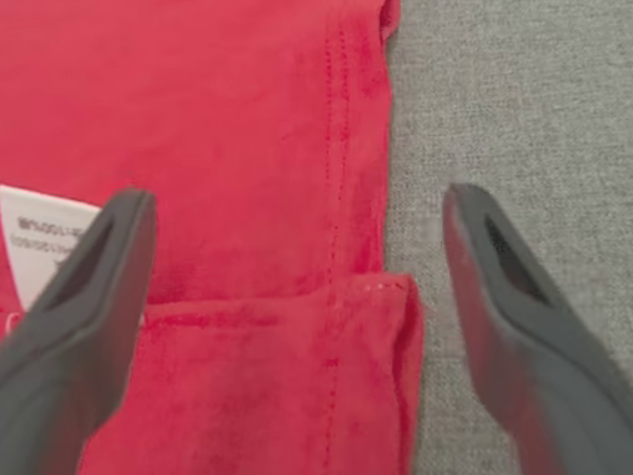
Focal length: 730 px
Of the two, the spot at (241,352) and the spot at (364,91), which is closest to the camera?
A) the spot at (241,352) B) the spot at (364,91)
-> A
How far is it from the spot at (241,352) over to the spot at (148,33)?
A) 131 mm B) 69 mm C) 37 mm
-> A
Where along the depth axis is the spot at (346,64), counting from the camera?
A) 403 mm B) 200 mm
-> B
